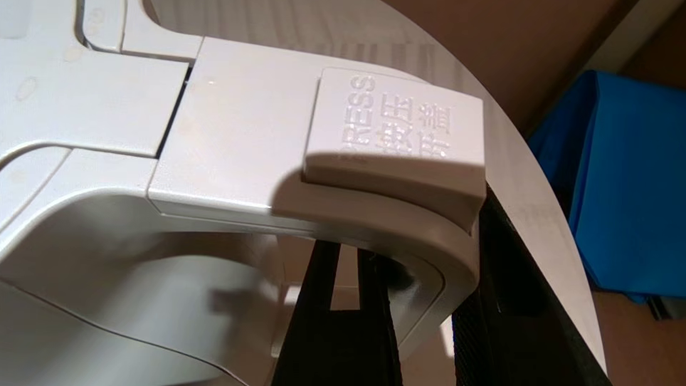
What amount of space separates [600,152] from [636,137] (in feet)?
0.155

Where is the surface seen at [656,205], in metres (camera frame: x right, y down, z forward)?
(0.338, 0.014, 0.468)

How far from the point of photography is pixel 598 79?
0.468m

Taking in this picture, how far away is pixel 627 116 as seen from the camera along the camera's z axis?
0.460m

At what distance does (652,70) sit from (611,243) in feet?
0.739

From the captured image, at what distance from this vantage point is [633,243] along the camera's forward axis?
1.543ft

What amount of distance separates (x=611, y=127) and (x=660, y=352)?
268mm

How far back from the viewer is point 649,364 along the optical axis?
1.610 feet

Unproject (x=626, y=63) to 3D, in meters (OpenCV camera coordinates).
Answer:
(0.343, -0.157, 0.527)

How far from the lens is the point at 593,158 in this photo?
0.455 m

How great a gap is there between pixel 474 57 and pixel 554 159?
0.508 feet

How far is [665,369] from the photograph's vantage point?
1.605 ft

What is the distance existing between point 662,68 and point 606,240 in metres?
0.226

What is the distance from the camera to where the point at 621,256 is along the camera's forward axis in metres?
0.471

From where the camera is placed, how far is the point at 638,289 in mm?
480

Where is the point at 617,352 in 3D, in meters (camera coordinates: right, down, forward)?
(0.310, 0.181, 0.495)

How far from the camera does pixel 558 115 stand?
0.531 meters

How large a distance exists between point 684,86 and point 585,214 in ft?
0.730
